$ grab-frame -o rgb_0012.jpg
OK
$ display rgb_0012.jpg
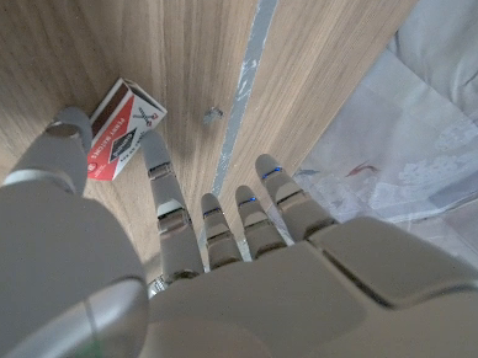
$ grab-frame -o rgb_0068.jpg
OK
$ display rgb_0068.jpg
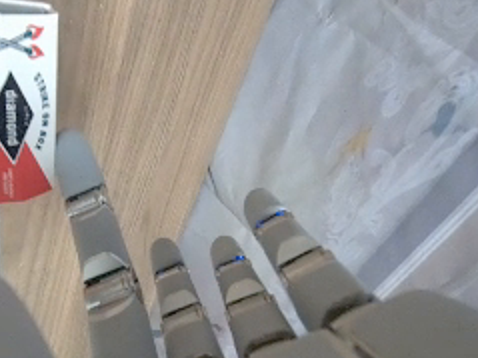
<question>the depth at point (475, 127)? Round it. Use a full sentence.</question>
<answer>Point (475, 127) is at a depth of 0.34 m.</answer>
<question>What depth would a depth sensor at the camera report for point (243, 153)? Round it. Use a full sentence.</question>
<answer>Point (243, 153) is at a depth of 0.46 m.</answer>
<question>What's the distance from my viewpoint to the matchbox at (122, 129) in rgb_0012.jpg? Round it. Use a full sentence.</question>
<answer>The depth of the matchbox at (122, 129) in rgb_0012.jpg is 0.14 m.</answer>
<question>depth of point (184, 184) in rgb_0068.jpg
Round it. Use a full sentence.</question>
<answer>Point (184, 184) in rgb_0068.jpg is at a depth of 0.46 m.</answer>
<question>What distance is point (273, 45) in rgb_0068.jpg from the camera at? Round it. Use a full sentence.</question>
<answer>By my estimate, point (273, 45) in rgb_0068.jpg is 0.41 m from the camera.</answer>
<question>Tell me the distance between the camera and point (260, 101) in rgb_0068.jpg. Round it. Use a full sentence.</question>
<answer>The distance from the camera to point (260, 101) in rgb_0068.jpg comes out to 0.43 m.</answer>
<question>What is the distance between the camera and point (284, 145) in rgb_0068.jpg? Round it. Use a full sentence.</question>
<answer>By my estimate, point (284, 145) in rgb_0068.jpg is 0.42 m from the camera.</answer>
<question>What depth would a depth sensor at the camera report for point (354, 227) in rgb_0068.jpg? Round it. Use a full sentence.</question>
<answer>The camera is separated from point (354, 227) in rgb_0068.jpg by 0.40 m.</answer>
